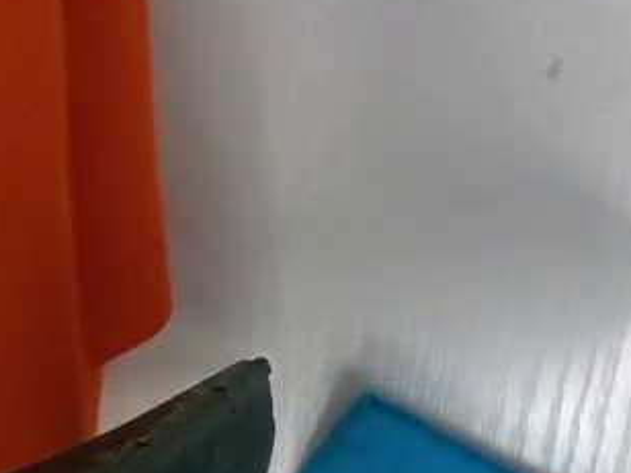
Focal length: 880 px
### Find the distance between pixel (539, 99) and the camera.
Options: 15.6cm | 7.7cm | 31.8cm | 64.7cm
15.6cm

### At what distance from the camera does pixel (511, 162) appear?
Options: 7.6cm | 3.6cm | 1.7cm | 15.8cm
15.8cm

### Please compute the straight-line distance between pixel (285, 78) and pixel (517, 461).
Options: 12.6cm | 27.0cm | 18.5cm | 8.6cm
8.6cm

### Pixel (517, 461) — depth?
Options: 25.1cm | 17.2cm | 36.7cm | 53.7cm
17.2cm

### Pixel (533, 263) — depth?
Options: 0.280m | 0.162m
0.162m

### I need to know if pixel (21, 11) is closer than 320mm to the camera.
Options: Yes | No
Yes

